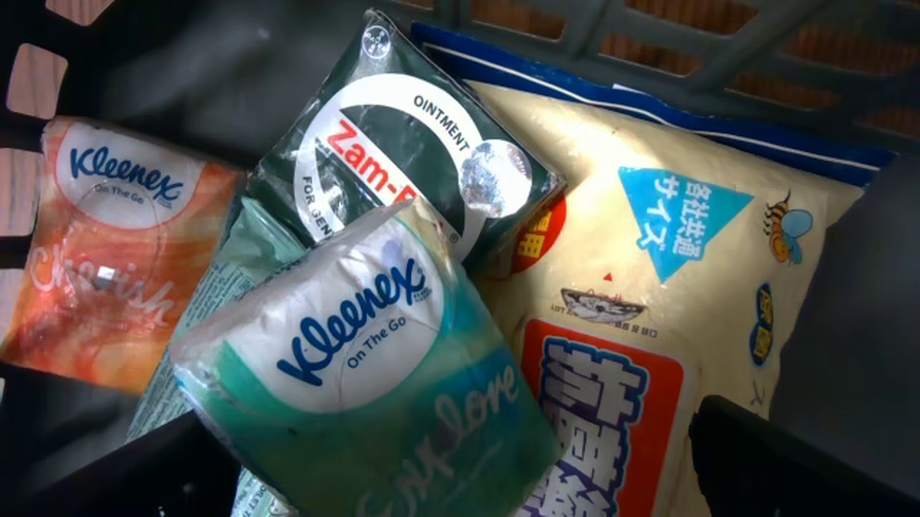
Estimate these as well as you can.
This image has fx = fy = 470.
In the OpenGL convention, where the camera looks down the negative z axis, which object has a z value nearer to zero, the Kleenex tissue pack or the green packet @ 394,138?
the Kleenex tissue pack

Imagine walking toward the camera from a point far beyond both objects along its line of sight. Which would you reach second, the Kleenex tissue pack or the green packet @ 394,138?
the Kleenex tissue pack

